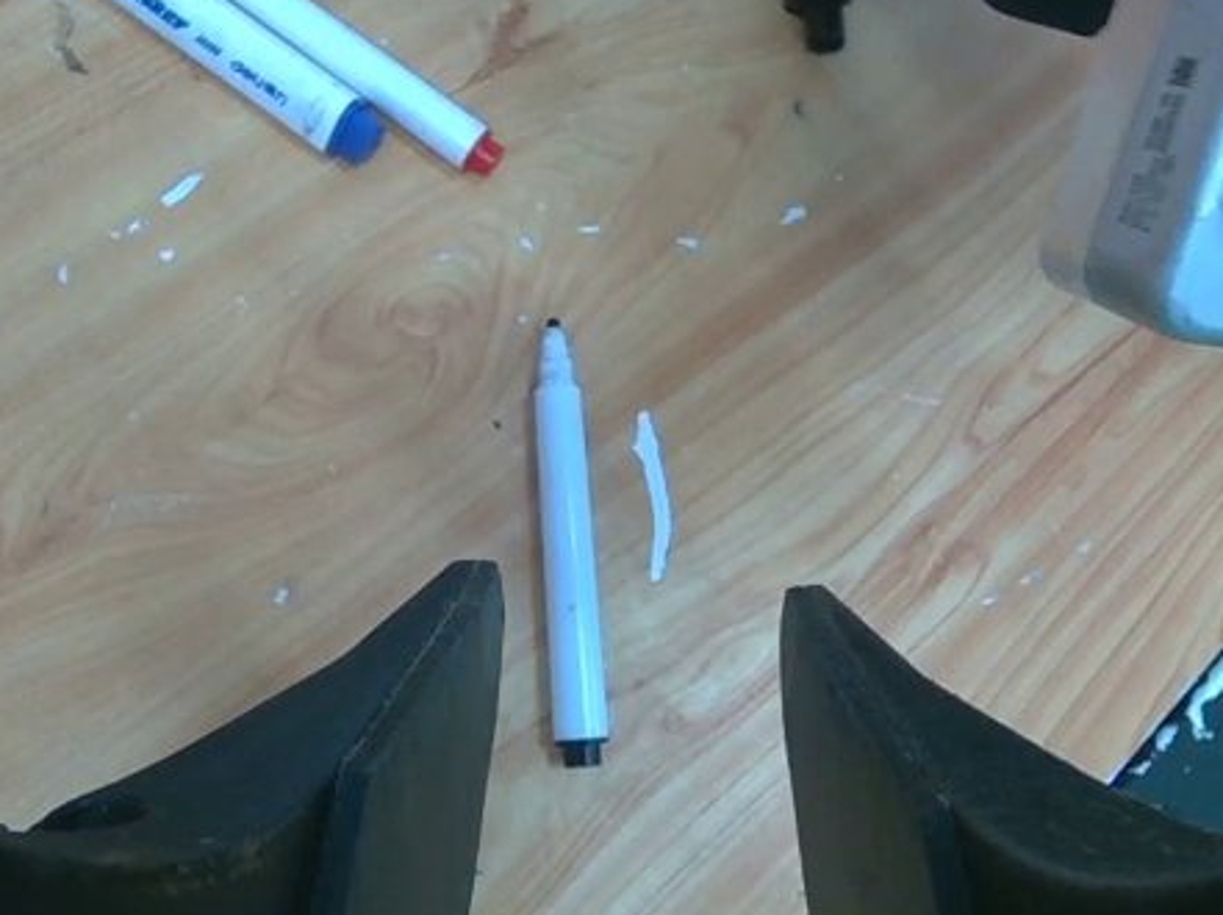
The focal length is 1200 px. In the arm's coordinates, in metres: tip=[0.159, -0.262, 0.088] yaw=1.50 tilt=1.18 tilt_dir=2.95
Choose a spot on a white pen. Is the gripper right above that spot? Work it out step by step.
White pen: at (567, 536)
Spot straight below the gripper: (519, 673)
Gap right in the image ≈ 0.006 m
Gap up in the image ≈ 0.025 m
Image right, in the arm's axes = (cos(yaw), sin(yaw)) = (cos(1.50), sin(1.50)) = (0.071, 0.997)
Image up, in the arm's axes = (-sin(yaw), cos(yaw)) = (-0.997, 0.071)
Move = gap right * image right + gap up * image up = 0.006 * (0.071, 0.997) + 0.025 * (-0.997, 0.071) = (-0.024, 0.008) m
Goal = tip + move = (0.159, -0.262) + (-0.024, 0.008) = (0.135, -0.254) m
Distance to move = sqrt((-0.024)^2 + 0.008^2) = 0.025 m
Lined up (within 0.02 m)? 0.025 >= 0.02, so no
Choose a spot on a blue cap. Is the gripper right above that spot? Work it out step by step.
Blue cap: at (356, 140)
Spot straight below the gripper: (519, 673)
Gap right in the image ≈ -0.039 m
Gap up in the image ≈ 0.097 m
Image right, in the arm's axes = (cos(yaw), sin(yaw)) = (cos(1.50), sin(1.50)) = (0.071, 0.997)
Image up, in the arm's axes = (-sin(yaw), cos(yaw)) = (-0.997, 0.071)
Move = gap right * image right + gap up * image up = -0.039 * (0.071, 0.997) + 0.097 * (-0.997, 0.071) = (-0.099, -0.032) m
Goal = tip + move = (0.159, -0.262) + (-0.099, -0.032) = (0.060, -0.294) m
Distance to move = sqrt((-0.099)^2 + (-0.032)^2) = 0.104 m
Lined up (within 0.02 m)? 0.104 >= 0.02, so no
